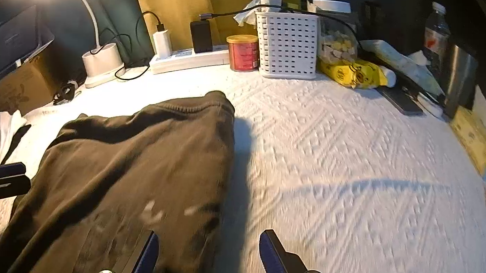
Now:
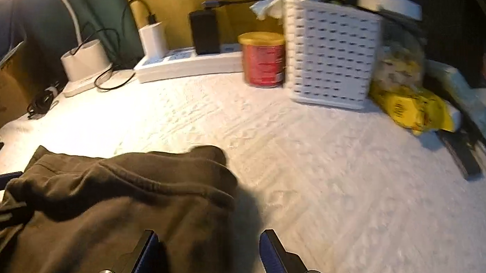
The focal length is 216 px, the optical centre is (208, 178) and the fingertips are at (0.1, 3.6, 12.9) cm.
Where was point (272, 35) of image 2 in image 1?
[249, 36]
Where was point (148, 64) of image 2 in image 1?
[160, 60]
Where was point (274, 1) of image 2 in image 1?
[249, 13]
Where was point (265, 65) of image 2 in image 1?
[245, 56]
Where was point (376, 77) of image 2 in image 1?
[320, 55]
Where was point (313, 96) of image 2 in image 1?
[278, 73]
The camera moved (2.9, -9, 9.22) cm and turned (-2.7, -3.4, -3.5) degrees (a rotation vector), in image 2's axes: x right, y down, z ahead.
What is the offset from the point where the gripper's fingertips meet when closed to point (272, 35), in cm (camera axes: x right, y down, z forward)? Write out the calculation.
Same point in image 1: (249, 36)
Lens distortion: too large to triangulate
Depth by eye ~ 21.1 cm
Right of the camera ~ 7.7 cm
Down from the camera ~ -17.2 cm
Offset = (right, down, depth) - fingertips = (7.7, -17.2, 21.1) - (0.1, 3.6, 12.9) = (7.6, -20.8, 8.2) cm
Between the fingers? no
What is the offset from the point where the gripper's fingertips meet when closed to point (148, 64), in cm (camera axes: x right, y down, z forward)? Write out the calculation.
Same point in image 1: (160, 60)
Lens distortion: noticeable, but triangulation still works here
Without the rotation = (160, 60) rotated by (2.7, 3.4, 3.5) degrees = (180, 45)
Shift in x = 180 - 148 = 32 px
Pixels from centre = 180 - 208 = -28 px
Depth = (focal length * move right - pixels from centre * move ahead) / shift = (216 * 2.9 - (-28) * 9.22) / 32 = (626.4 - (-258.16)) / 32 = 884.56 / 32 = 27.6 cm
Right of the camera ~ -8.8 cm
Down from the camera ~ -16.7 cm
Offset = (right, down, depth) - fingertips = (-8.8, -16.7, 27.6) - (0.1, 3.6, 12.9) = (-8.9, -20.3, 14.7) cm
Between the fingers? no
